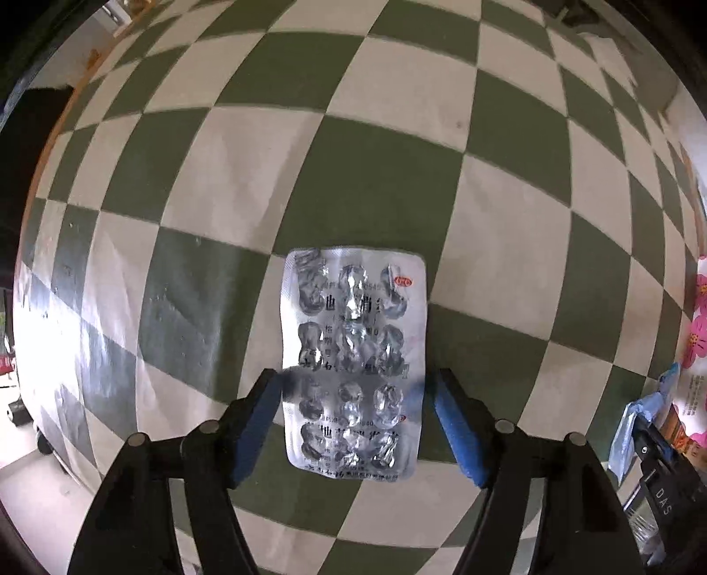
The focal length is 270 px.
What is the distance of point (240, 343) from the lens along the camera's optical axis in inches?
5.65

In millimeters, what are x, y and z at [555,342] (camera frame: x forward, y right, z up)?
(137, 130, -27)

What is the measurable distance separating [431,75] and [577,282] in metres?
0.170

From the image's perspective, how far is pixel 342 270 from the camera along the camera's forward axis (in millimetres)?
118

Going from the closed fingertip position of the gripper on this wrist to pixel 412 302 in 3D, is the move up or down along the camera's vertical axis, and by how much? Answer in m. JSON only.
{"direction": "up", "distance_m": 0.034}

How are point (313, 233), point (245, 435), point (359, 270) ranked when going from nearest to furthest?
1. point (245, 435)
2. point (359, 270)
3. point (313, 233)

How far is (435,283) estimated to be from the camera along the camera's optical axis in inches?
5.41

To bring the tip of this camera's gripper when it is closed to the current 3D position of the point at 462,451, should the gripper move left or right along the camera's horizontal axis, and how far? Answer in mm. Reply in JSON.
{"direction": "right", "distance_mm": 34}

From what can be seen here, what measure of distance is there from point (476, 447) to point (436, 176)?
13.2cm

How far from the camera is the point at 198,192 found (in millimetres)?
139

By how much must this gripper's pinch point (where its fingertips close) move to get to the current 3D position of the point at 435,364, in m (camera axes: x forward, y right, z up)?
(0.010, 0.044, -0.001)

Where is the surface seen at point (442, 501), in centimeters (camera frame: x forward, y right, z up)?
(14.3, 6.2, -14.1)

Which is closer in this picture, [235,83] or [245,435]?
[245,435]

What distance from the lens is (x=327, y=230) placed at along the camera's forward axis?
0.138 metres

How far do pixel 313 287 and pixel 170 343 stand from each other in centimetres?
11.1

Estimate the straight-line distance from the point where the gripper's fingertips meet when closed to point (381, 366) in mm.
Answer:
21

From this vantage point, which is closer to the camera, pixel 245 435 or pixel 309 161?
pixel 245 435

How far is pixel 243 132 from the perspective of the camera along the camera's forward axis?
136mm

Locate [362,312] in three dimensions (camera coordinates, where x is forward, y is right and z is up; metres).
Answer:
(0.116, 0.003, -0.005)

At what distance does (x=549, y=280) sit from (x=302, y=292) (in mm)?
145

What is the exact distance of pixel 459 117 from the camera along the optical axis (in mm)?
131

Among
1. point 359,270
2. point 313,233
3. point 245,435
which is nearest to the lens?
point 245,435

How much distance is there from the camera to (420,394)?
113mm

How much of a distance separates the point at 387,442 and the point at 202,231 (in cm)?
15.4

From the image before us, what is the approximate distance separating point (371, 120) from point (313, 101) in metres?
0.040

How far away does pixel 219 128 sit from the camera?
0.447 ft
